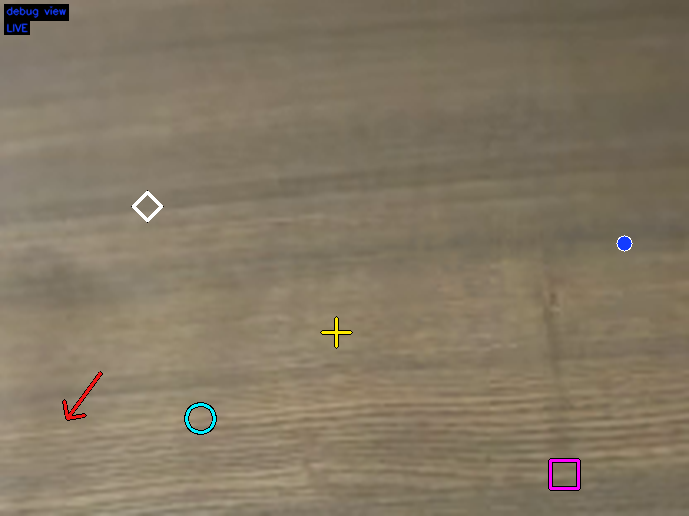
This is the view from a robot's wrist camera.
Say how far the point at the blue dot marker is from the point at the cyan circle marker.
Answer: About 15.8 cm apart.
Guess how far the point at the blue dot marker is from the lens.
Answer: Approximately 37.4 cm.
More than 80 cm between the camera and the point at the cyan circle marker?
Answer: No.
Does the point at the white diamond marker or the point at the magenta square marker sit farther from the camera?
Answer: The point at the white diamond marker, it's more distant.
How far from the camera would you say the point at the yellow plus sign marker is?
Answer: Around 35.5 cm.
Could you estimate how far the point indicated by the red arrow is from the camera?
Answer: Looks like 33.6 cm.
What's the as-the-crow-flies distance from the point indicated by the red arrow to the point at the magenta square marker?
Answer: Approximately 15.4 cm.
